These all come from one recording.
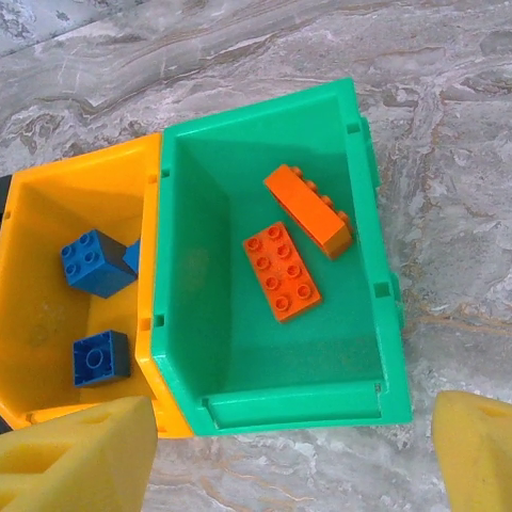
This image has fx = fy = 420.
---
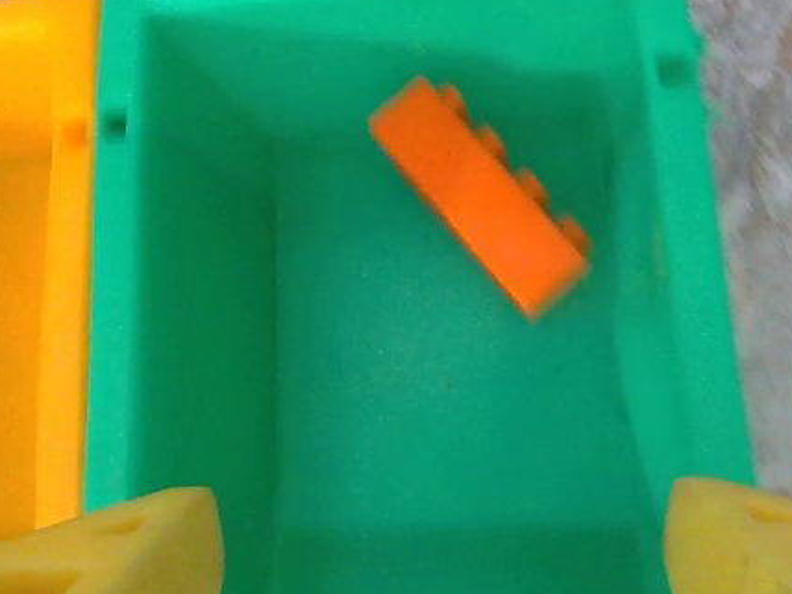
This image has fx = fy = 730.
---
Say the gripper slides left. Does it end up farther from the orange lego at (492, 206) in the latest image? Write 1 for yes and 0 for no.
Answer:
1
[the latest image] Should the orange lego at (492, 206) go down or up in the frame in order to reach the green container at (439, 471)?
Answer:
down
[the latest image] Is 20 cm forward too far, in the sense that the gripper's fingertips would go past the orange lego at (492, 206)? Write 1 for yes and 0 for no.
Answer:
1
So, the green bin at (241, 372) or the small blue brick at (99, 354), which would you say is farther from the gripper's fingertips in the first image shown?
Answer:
the small blue brick
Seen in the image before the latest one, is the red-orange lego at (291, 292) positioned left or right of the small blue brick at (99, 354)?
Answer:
right
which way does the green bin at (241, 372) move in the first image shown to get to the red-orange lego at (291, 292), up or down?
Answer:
up
